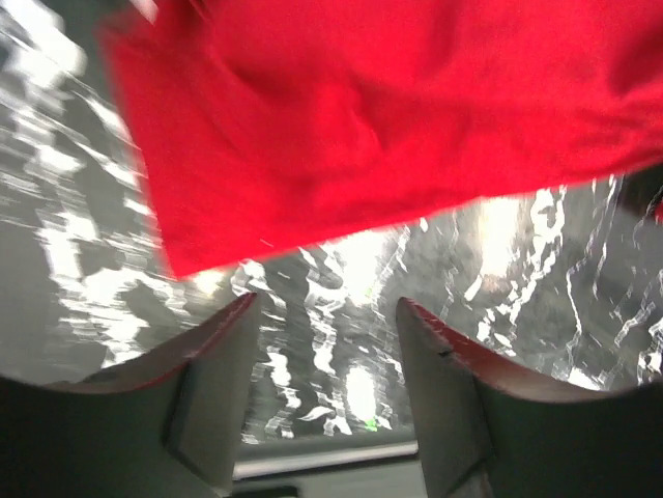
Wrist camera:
Estimate how far from the lens the point at <96, 240> is. Use meters.
0.250
Estimate how far from the lens the red cloth at <394, 125> is. Use meters.
0.236
Estimate how far from the lens the point at <168, 355> is. Use meters.
0.086
Estimate how far from the lens the point at <390, 478> is. Use meters.
0.359
Estimate how far from the lens the point at <371, 337> is. Use meters.
0.302
Estimate how far from the lens the point at <204, 86> is. Use meters.
0.223
Give the depth of the point at <637, 412> relative to the camera. Use meters.
0.037
How much is the distance from the point at <390, 478> to the point at <168, 355>? Use meters.
0.338
